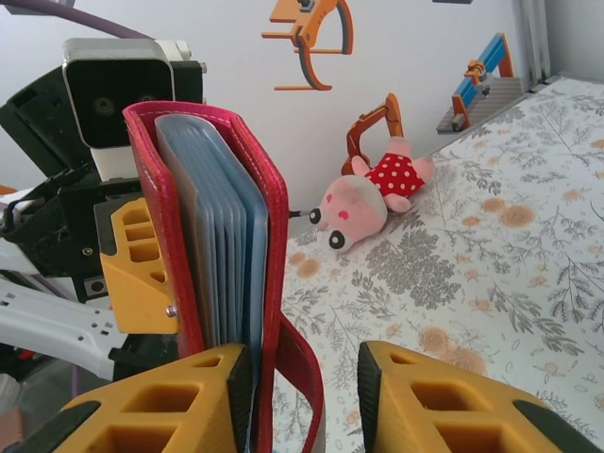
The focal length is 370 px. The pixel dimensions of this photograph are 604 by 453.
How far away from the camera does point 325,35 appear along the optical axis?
0.614 m

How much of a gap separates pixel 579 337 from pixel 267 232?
15.16 inches

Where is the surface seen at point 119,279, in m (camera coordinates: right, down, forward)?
(-0.069, 0.020, 0.140)

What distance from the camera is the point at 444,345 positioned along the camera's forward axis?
39.9 centimetres

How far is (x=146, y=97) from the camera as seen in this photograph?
0.166 metres

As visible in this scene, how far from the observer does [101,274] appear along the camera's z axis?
0.658 feet

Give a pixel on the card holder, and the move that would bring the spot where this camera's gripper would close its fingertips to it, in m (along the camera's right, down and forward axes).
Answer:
(170,217), offset (-0.028, -0.036, -0.016)

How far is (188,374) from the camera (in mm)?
73

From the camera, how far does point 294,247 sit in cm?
66.3

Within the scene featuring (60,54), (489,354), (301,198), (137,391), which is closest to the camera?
(137,391)

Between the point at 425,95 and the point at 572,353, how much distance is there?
1.710ft

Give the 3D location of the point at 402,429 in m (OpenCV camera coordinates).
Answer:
(0.015, 0.031, 0.057)

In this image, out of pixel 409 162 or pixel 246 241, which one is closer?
pixel 246 241

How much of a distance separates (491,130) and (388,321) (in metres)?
0.402

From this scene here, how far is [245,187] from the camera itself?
0.085m

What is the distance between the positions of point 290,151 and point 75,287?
53.8 cm

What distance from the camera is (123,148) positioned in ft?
0.589

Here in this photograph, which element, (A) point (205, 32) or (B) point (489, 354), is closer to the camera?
(B) point (489, 354)
